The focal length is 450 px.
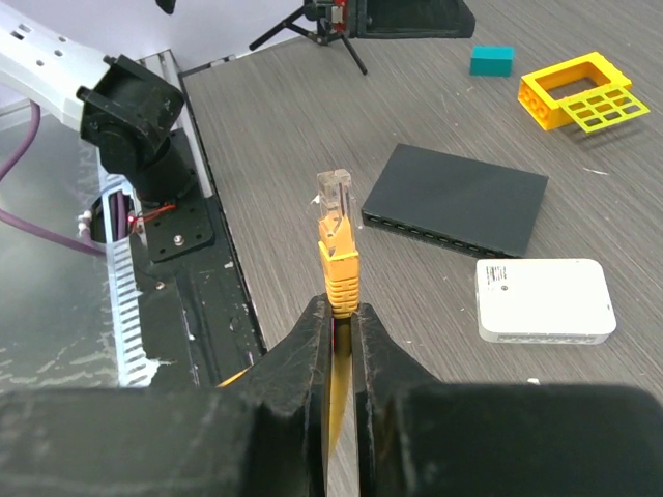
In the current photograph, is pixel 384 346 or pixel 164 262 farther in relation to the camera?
pixel 164 262

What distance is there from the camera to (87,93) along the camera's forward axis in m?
0.394

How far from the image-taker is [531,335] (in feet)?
1.150

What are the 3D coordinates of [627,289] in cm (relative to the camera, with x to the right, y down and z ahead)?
(25.5, 3.5, 37.2)

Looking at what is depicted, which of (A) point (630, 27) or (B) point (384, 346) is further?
(A) point (630, 27)

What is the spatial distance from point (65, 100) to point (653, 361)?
1.745 feet

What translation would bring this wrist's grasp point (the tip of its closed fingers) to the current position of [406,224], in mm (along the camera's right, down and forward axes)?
(68, -43, 273)

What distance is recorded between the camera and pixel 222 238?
1.570ft

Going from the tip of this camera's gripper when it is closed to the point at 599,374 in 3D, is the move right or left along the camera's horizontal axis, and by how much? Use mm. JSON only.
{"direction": "right", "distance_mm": 206}

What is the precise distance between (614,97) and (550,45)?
15.9 cm

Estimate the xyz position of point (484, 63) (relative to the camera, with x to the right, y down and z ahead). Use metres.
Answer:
(0.190, -0.229, 0.547)

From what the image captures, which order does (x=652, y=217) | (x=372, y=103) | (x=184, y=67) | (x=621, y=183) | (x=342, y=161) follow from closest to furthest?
1. (x=652, y=217)
2. (x=621, y=183)
3. (x=342, y=161)
4. (x=372, y=103)
5. (x=184, y=67)

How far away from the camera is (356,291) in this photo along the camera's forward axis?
0.420 ft

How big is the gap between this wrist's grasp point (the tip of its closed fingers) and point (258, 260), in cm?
31.8

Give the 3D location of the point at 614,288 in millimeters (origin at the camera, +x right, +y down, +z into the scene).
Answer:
(246, 35, 374)

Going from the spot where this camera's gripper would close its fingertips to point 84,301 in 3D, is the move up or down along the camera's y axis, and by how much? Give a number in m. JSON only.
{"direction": "down", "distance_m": 0.034}

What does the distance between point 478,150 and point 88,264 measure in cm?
44.0

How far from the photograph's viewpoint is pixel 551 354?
35.3cm

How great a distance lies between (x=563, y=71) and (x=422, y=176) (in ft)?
0.731

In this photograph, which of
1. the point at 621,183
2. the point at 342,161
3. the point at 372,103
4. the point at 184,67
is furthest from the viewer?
the point at 184,67

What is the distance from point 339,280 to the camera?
12.6cm

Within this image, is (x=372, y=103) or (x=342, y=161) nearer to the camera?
(x=342, y=161)

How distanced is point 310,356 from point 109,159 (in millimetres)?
415

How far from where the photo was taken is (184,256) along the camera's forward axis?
1.546ft

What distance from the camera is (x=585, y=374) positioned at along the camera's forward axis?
34.0cm

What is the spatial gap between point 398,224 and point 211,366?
0.216 metres

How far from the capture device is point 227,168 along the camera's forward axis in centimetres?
54.1
